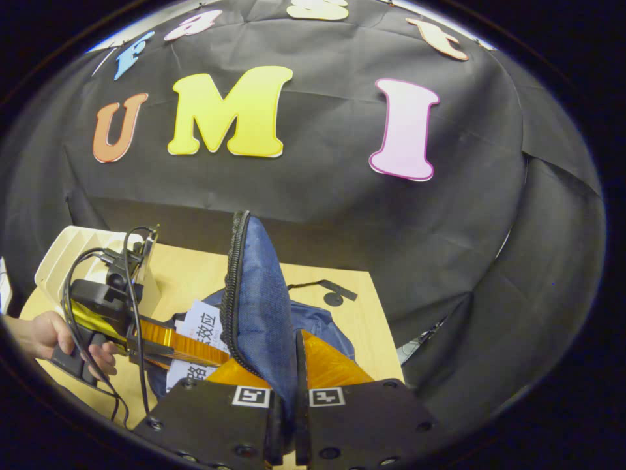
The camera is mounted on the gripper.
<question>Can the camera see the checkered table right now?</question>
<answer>No.</answer>
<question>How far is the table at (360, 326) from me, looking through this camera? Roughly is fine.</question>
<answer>Maybe 52cm.</answer>
